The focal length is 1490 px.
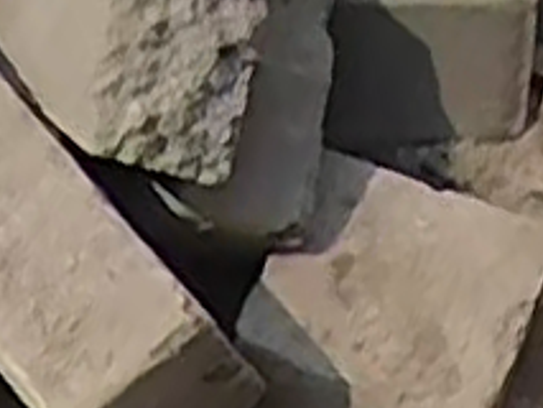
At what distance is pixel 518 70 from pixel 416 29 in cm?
5.1

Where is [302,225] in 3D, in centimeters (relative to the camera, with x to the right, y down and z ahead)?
(1.2, 0.8, 58.6)

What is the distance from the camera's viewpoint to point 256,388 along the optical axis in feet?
1.806

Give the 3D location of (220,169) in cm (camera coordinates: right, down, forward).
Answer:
(-1.8, -1.2, 53.0)

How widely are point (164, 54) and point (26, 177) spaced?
0.202 feet

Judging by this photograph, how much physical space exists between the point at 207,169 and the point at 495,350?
0.452 ft

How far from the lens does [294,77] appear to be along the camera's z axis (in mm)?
594

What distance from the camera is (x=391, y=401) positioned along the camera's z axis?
22.52 inches

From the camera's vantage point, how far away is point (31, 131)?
51.2 centimetres

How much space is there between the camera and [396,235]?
0.611 metres

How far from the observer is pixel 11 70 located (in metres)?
0.557

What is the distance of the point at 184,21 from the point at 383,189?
145 mm

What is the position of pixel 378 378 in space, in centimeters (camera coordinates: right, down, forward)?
(4.1, 6.7, 56.9)

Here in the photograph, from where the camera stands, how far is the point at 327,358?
1.890ft

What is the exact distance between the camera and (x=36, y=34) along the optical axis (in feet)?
1.777

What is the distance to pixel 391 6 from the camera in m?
0.648
